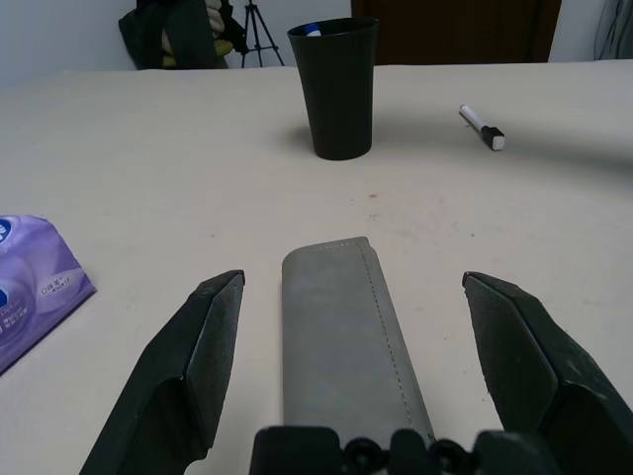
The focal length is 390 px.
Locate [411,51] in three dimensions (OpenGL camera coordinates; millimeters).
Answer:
(470, 936, -1906)

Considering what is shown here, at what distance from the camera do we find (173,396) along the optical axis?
0.075 meters

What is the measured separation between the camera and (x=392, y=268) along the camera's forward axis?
0.825 ft

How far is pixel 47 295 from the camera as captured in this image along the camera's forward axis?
235mm

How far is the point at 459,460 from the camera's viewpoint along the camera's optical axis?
0.175 feet

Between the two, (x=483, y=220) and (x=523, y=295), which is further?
(x=483, y=220)

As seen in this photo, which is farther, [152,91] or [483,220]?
[152,91]

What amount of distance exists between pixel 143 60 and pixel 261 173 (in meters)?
1.605

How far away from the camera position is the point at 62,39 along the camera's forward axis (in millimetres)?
1364

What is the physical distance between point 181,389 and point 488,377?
75 mm

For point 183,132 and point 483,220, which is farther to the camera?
point 183,132

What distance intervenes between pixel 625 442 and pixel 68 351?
0.856 ft

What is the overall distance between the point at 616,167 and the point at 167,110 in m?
0.579

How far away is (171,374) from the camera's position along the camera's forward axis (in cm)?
7.4

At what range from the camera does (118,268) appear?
0.944ft

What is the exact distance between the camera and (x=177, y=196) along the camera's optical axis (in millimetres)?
369

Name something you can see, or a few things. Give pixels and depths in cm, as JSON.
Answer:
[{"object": "case", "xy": [336, 328], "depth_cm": 18.3}]

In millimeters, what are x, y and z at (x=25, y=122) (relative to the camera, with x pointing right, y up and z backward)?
(-497, 201, -649)
